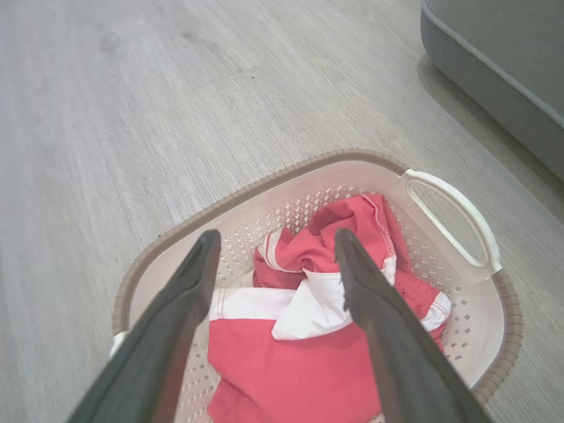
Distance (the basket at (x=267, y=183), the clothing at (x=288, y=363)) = 186 millimetres
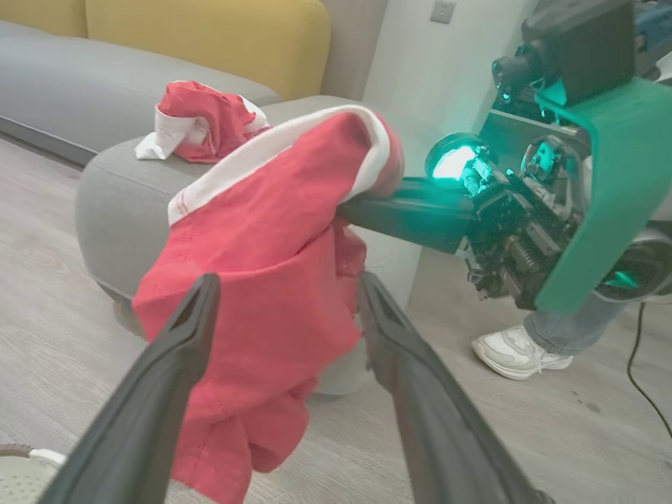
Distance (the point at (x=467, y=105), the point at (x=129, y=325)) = 1636 millimetres
